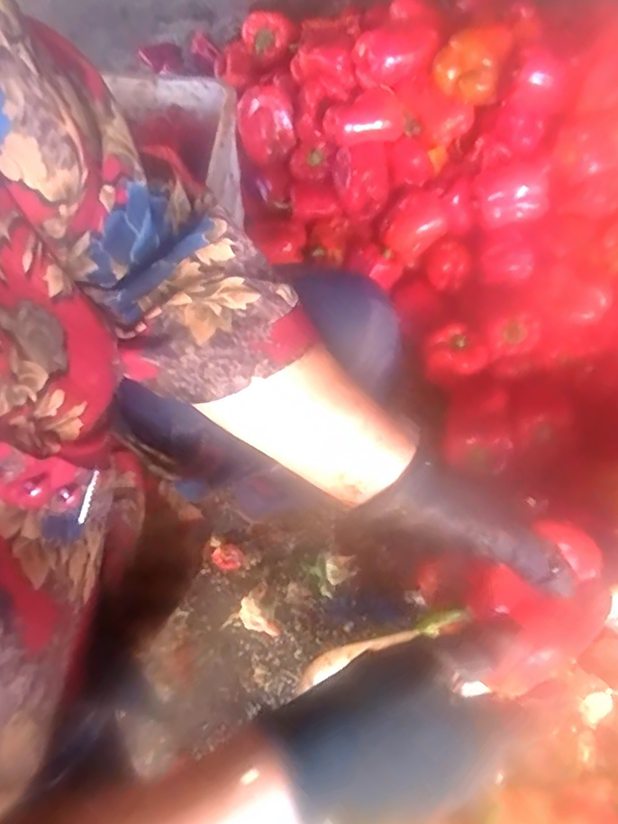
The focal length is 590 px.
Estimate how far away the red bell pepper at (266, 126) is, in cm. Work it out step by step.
Opposite edges: (266, 84), (266, 166)
True span ≈ 13.3 cm
Span in pixels = 166 - 84 = 82 px
Distance from the camera = focal length * true span / span in pixels = 590 * 13.3 / 82 = 95.7 cm
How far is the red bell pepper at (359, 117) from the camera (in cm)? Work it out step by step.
Opposite edges: (322, 123), (404, 113)
True span ≈ 12.6 cm
Span in pixels = sqrt((404 - 322)^2 + (123 - 113)^2) = 83 px
Distance from the camera = focal length * true span / span in pixels = 590 * 12.6 / 83 = 89.6 cm
